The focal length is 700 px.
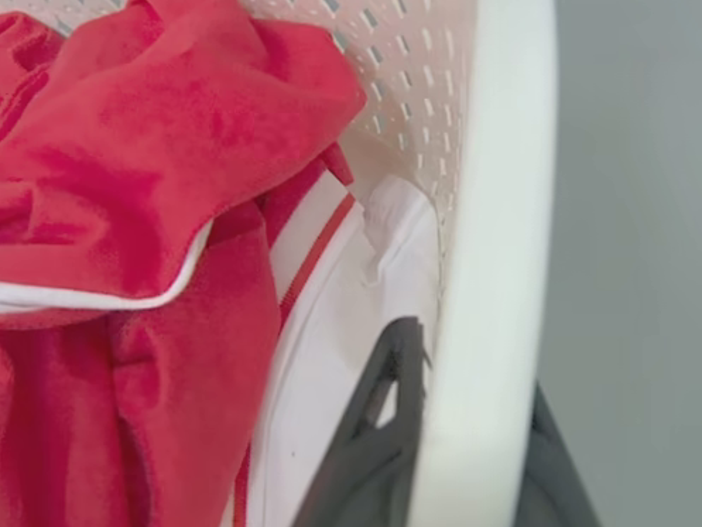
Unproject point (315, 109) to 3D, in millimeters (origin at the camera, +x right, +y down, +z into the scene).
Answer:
(-8, -36, 165)

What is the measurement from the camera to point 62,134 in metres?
0.146

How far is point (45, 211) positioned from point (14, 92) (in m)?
0.081

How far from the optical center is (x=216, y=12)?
6.79 inches

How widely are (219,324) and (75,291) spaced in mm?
39

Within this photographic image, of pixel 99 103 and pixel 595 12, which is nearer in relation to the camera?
pixel 99 103

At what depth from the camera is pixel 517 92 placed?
0.077m

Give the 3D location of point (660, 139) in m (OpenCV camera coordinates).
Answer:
(0.108, -0.044, 0.233)

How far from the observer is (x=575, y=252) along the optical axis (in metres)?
0.231

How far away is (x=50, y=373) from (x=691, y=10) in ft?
0.770

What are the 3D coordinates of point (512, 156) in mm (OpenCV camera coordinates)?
(17, -12, 74)

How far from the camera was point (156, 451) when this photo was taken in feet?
0.494

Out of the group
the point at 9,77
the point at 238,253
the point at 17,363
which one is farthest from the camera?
the point at 9,77

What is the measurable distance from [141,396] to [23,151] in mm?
54

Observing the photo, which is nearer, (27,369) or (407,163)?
(27,369)

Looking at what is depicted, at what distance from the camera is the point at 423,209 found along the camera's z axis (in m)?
0.198

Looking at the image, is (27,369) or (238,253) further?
(238,253)

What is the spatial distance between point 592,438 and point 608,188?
8.5cm

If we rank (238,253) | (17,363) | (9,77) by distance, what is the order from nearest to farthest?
(17,363), (238,253), (9,77)

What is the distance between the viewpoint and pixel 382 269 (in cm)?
19.5

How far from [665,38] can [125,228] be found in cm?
19.9

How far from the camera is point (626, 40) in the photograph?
24.3cm

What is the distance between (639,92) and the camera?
238 millimetres
